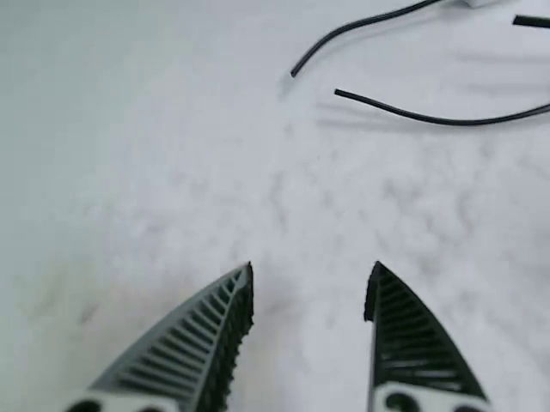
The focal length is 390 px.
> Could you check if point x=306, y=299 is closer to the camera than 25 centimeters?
yes
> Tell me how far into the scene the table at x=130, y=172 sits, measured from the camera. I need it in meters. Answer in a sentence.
The table at x=130, y=172 has a depth from the camera of 0.203 meters.
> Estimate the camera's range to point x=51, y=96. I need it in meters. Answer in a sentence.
Seen from the camera, point x=51, y=96 lies at a depth of 0.235 meters.
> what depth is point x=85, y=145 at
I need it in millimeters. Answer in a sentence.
Point x=85, y=145 sits 216 millimeters from the camera.
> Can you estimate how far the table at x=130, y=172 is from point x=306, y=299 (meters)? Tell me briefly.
Straight-line distance, point x=306, y=299 to the table at x=130, y=172: 0.112 meters.
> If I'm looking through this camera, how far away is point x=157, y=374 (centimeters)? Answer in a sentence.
The z-distance from the camera to point x=157, y=374 is 8.3 centimeters.
